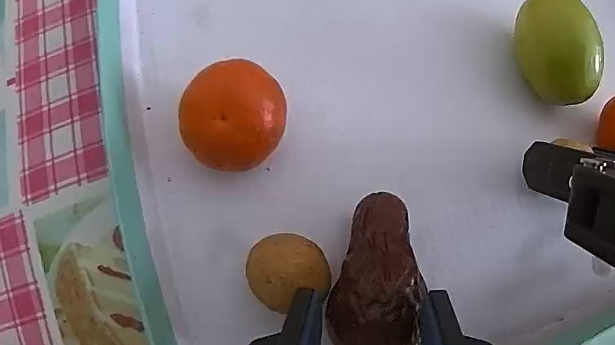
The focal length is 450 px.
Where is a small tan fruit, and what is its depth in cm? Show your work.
Position in the image: (285, 270)
Endpoints: (249, 289), (322, 251)
Size in pixels = sqrt((322 - 249)**2 + (289 - 251)**2) = 82 px
Physical size ~ 2.5 cm
Distance = focal length * physical size / size in pixels = 450 * 2.5 / 82 = 13.7 cm
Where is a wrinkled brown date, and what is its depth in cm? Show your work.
Position in the image: (376, 289)
Endpoints: (338, 277), (424, 284)
Size in pixels = sqrt((424 - 338)**2 + (284 - 277)**2) = 86 px
Physical size ~ 2.5 cm
Distance = focal length * physical size / size in pixels = 450 * 2.5 / 86 = 13.1 cm
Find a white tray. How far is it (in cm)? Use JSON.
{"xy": [118, 76], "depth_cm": 13.3}
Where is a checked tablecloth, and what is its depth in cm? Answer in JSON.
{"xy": [52, 76], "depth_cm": 15.2}
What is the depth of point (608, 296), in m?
0.172
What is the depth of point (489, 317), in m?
0.158
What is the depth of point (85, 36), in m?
0.160
